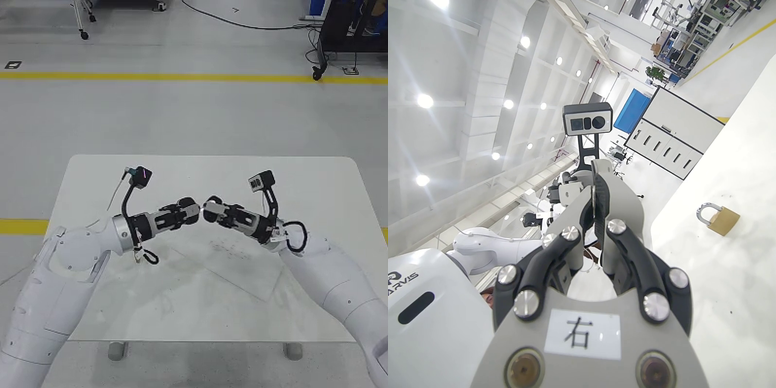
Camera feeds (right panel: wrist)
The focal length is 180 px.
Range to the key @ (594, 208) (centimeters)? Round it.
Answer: 11cm
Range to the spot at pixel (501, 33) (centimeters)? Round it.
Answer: 256cm
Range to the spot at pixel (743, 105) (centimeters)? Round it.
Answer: 40cm
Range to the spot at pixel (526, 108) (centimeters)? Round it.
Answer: 406cm
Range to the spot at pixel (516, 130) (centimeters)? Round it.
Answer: 422cm
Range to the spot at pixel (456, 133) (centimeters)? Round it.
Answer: 307cm
